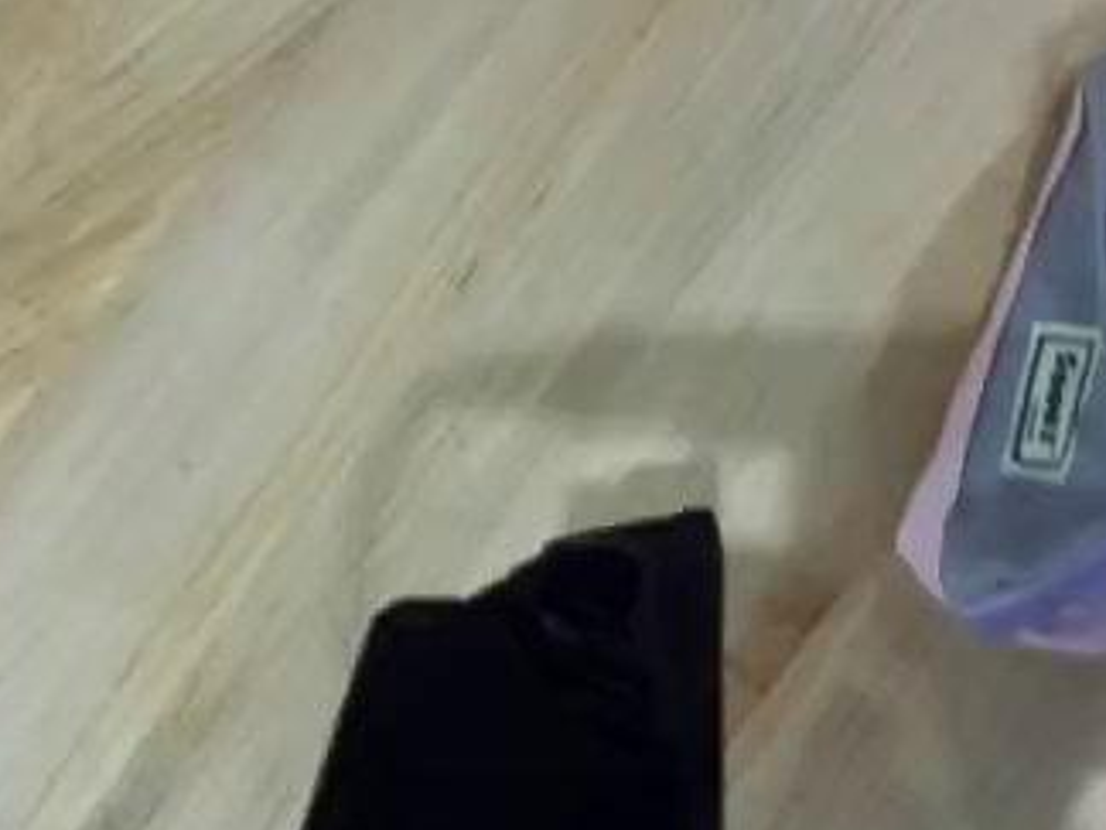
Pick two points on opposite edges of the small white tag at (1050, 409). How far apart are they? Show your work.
True size ≈ 3.9 cm
Edges: (1036, 478), (1069, 324)
Apparent size = √((1069 - 1036)² + (478 - 324)²) = 157 px
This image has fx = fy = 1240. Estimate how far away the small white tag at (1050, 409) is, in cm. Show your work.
Distance = focal length × true size / apparent size = 1240 × 3.9 / 157 = 30.8 cm
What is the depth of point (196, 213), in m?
0.38
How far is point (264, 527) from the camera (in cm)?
37.1
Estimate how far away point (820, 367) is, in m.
0.37
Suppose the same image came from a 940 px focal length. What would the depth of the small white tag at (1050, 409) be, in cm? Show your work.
Distance = focal length × true size / apparent size = 940 × 3.9 / 157 = 23.4 cm
